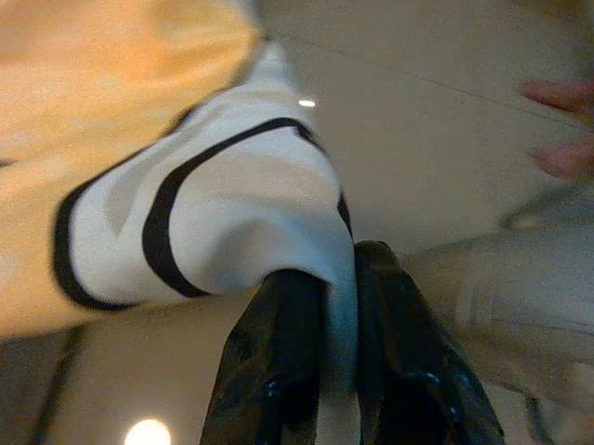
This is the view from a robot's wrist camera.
Where along the depth axis is point (477, 399), counting from the camera?
0.06m.
how far away is point (256, 202) from the camera in this shot
0.08m.
How far into the scene is point (290, 232), counting from the camera?
0.07m.
Checking: how far is point (354, 339) from my camera right now?
0.07m.
Please compute the straight-line distance between point (382, 275) and point (290, 232).
0.02m.
Is point (382, 275) or is point (149, 259) the farther one from the camera?
Point (149, 259).
